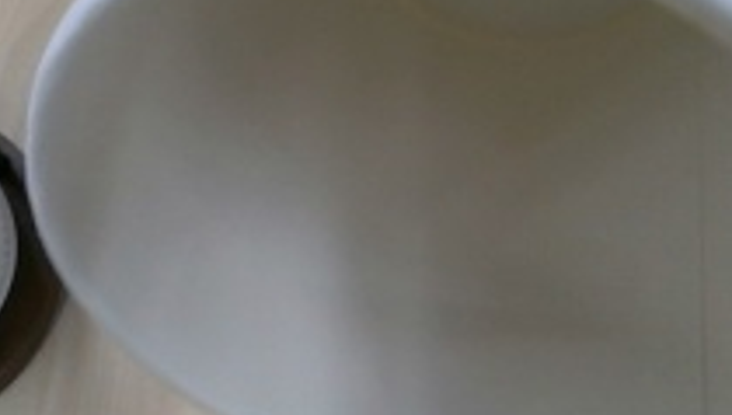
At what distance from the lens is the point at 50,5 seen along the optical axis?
0.269 meters

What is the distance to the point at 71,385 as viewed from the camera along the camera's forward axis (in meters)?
0.213

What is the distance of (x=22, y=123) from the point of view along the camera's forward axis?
0.815 feet

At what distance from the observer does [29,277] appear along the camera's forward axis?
0.214 m

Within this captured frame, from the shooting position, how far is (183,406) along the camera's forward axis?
0.216m

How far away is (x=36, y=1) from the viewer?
0.269 m

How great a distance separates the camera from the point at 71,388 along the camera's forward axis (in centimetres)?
21.3

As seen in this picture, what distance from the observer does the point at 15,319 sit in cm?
20.8
